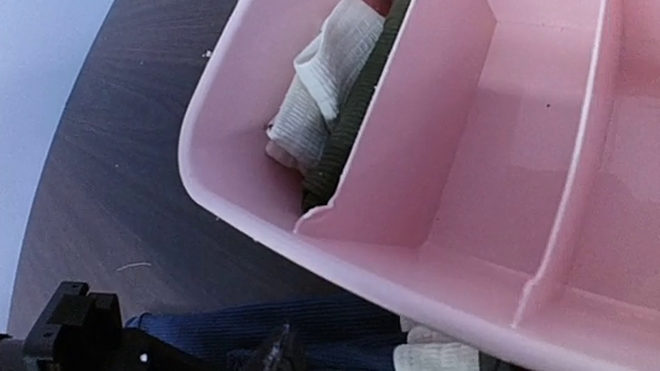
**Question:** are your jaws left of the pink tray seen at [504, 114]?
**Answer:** Yes.

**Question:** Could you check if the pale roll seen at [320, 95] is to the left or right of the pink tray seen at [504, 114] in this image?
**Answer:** Left.

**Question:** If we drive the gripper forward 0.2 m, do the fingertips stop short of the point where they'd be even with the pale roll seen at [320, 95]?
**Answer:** No.

